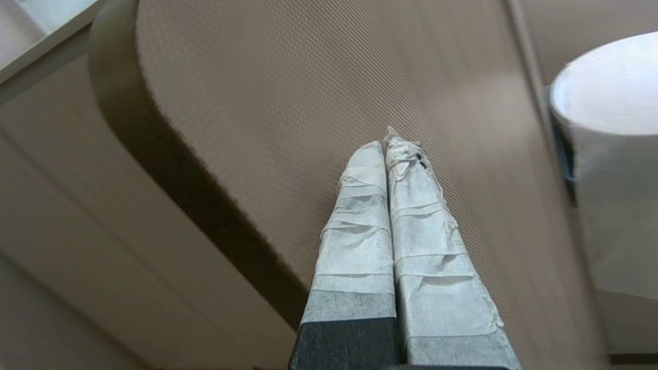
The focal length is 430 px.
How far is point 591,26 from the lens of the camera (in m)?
0.726

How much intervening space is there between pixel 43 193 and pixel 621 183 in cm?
100.5

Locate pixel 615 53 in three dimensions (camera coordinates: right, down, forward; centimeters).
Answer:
(44.4, -20.3, 62.8)

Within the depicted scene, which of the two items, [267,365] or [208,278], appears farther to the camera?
[267,365]

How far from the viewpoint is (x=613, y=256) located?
1.938 ft

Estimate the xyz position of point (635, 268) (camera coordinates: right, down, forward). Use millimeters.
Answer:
(442, 121, 591)

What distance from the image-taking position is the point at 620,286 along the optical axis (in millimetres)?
621

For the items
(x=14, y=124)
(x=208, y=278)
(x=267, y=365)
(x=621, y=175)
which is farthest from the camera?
(x=267, y=365)

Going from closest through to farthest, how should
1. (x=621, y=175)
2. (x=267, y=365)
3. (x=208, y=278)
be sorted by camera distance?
(x=621, y=175), (x=208, y=278), (x=267, y=365)

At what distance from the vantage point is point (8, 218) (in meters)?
0.989

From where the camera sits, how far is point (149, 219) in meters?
0.831

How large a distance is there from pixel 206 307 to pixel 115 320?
14.87 inches

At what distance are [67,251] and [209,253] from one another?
1.307 feet

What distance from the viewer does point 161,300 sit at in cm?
104.5

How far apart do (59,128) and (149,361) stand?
92.3 centimetres

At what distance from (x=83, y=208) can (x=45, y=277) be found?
0.434m

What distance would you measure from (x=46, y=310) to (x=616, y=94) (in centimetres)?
142.3

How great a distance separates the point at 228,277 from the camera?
891 mm

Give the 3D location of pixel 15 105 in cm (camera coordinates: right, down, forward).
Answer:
(-51.3, -13.1, 71.8)

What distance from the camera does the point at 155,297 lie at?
104.1 cm

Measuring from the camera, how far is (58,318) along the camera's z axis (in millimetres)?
1237

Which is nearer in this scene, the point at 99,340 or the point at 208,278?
the point at 208,278
